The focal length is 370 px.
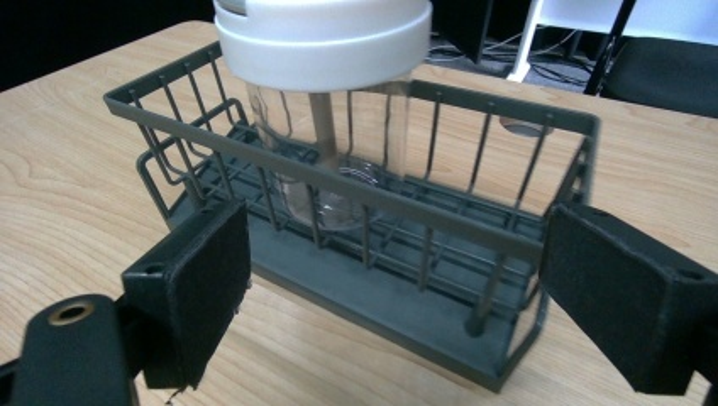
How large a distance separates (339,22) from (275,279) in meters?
0.153

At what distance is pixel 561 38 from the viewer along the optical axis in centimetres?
180.3

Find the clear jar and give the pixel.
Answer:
(327,159)

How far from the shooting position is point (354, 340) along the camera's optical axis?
0.649 feet

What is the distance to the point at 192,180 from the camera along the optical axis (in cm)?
23.4

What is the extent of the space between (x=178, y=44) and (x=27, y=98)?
0.194m

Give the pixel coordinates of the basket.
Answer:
(474, 246)

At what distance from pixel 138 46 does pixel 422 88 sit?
499 mm

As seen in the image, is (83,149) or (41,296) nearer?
(41,296)

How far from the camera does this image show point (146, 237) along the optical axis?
0.256m

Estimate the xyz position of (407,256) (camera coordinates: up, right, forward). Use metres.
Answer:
(-0.030, 0.028, 0.208)

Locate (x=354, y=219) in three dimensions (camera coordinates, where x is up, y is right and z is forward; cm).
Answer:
(-0.8, -0.2, 18.5)

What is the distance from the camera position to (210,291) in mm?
75

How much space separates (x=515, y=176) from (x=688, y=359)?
0.801ft

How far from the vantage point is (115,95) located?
19.6 centimetres

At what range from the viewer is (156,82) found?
0.704ft

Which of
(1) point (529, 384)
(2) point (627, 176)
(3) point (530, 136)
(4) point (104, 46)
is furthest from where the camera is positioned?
(4) point (104, 46)

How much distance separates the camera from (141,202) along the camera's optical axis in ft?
0.929
